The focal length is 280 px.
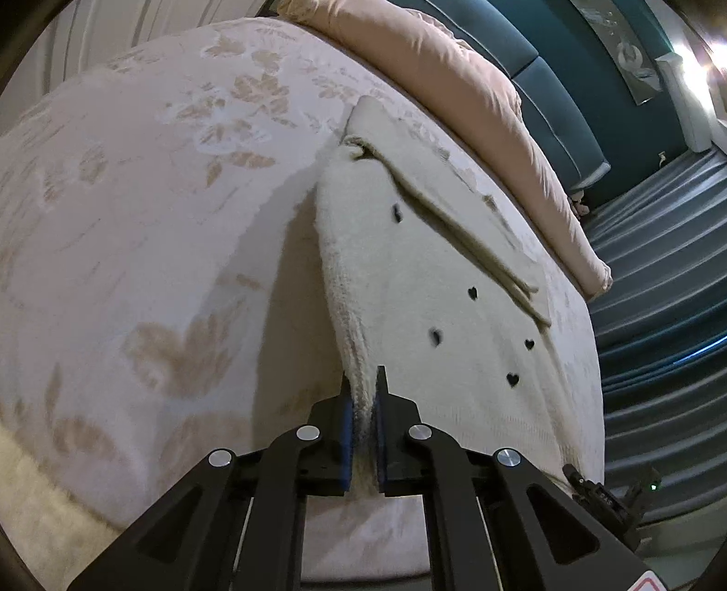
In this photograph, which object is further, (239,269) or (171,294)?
(239,269)

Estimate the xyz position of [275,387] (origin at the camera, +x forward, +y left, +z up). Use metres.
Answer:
(0.175, 0.058, -0.061)

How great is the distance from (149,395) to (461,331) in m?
0.301

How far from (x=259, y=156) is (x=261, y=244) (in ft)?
0.336

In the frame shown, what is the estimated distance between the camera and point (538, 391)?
0.380 metres

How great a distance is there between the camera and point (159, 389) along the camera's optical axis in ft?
0.424

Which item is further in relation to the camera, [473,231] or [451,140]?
[451,140]

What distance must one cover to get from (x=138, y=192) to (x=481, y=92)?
824 millimetres

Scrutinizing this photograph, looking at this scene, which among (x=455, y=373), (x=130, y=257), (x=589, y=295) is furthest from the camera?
(x=589, y=295)

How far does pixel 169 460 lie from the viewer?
0.116 m

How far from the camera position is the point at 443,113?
0.665 meters

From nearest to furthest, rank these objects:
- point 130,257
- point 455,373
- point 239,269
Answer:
point 130,257
point 239,269
point 455,373

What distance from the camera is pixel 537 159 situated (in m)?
0.715

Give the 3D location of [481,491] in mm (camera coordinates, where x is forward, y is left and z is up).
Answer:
(60, -33, -54)

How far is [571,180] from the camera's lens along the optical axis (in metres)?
1.527

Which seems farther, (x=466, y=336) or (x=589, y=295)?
(x=589, y=295)

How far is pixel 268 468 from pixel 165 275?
154 mm

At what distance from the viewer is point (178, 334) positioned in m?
0.149

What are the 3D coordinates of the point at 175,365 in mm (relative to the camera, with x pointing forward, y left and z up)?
(140, 114, -41)

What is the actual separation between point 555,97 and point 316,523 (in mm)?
2130

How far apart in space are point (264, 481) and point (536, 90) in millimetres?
2029

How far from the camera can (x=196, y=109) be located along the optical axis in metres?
0.211

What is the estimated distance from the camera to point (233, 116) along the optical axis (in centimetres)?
23.8
